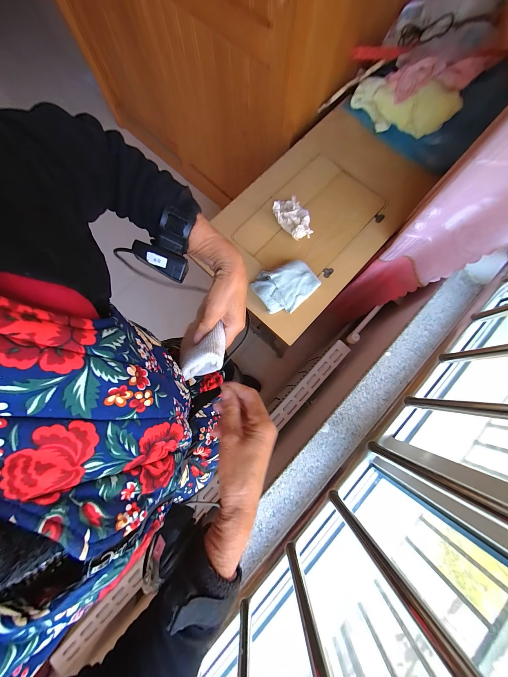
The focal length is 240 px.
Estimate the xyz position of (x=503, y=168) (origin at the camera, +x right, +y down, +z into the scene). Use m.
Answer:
(0.449, -0.307, 0.425)

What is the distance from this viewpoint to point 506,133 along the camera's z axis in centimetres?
38.9

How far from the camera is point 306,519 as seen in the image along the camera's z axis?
459mm

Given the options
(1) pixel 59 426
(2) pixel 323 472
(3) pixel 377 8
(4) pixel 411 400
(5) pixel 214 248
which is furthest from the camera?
(3) pixel 377 8

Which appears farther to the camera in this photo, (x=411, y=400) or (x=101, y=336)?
(x=411, y=400)

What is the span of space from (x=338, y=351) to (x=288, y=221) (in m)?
0.49

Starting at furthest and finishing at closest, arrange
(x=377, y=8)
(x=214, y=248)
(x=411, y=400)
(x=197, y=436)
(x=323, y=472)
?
(x=377, y=8), (x=323, y=472), (x=411, y=400), (x=197, y=436), (x=214, y=248)

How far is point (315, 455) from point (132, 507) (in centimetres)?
52.8

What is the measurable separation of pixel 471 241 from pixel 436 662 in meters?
1.37

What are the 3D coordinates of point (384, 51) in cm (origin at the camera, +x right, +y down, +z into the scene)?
(37.4, -81.9, 67.5)

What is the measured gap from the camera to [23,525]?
12.7cm

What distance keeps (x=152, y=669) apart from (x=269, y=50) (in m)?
1.17

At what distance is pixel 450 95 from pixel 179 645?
1.11 meters

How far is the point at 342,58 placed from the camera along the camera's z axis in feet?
2.41

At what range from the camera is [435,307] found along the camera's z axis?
0.68 meters

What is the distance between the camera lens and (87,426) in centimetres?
15.5

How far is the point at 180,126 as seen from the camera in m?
1.34

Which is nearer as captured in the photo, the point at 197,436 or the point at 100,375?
the point at 100,375

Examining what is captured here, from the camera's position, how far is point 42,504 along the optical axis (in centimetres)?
13.6

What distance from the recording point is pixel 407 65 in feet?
2.13

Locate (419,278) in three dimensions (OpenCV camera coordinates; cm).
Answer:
(51.5, -18.7, 73.7)

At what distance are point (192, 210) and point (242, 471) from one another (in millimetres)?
301

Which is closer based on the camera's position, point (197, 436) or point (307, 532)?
point (197, 436)
